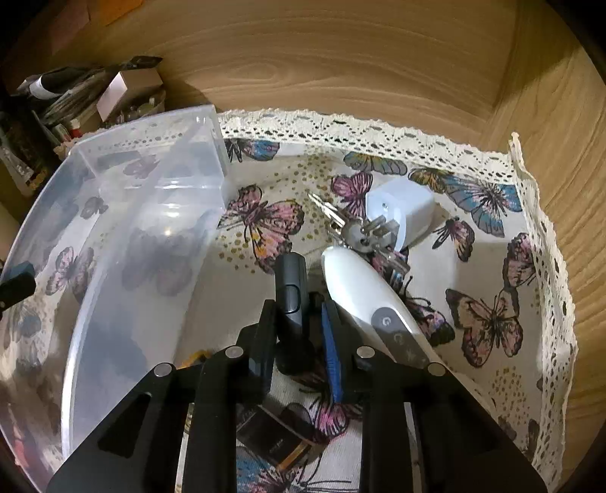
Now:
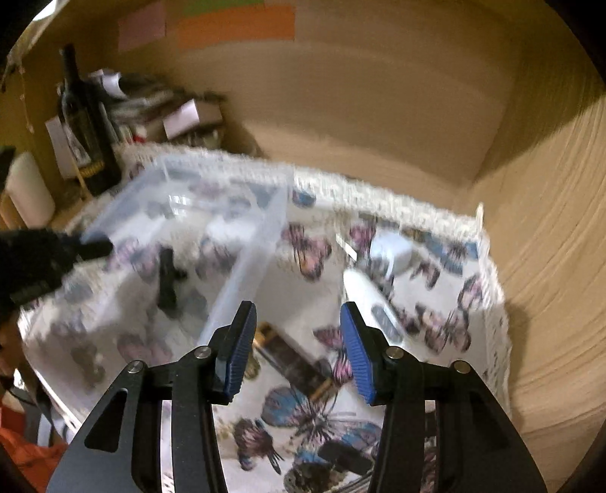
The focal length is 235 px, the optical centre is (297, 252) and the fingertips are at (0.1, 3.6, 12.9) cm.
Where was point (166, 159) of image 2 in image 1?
[81, 144]
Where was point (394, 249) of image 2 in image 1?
[405, 202]
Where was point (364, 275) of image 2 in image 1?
[358, 255]
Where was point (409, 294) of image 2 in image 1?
[435, 275]
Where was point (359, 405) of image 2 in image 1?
[353, 466]
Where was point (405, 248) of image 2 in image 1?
[421, 199]
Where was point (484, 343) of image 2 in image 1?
[539, 339]
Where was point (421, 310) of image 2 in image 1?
[455, 300]
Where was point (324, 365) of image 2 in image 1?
[298, 412]
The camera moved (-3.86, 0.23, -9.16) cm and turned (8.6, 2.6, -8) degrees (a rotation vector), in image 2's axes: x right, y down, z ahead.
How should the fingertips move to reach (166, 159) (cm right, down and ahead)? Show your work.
Same point in image 1: (81, 144)
Lens distortion: too large to triangulate
Depth ≈ 22.4 cm
Right of the camera ≈ -15.0 cm
Down from the camera ≈ -10.7 cm
From the fingertips = (right, down, depth) − fingertips = (-15.0, -10.7, 22.4) − (0.1, 3.6, 12.9) = (-15.1, -14.3, 9.5) cm
Between the fingers? no
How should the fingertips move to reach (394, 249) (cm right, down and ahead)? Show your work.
Same point in image 1: (405, 202)
Lens distortion: small
With the camera's turn undone = (405, 202) rotated by (-8.6, -2.6, 8) degrees = (394, 253)
Disparity in y = 253 − 249 = 4 px, too small to triangulate
Depth ≈ 21.8 cm
Right of the camera ≈ 9.7 cm
Down from the camera ≈ -0.3 cm
From the fingertips = (right, down, depth) − fingertips = (9.7, -0.3, 21.8) − (0.1, 3.6, 12.9) = (9.6, -3.9, 8.9) cm
Between the fingers? no
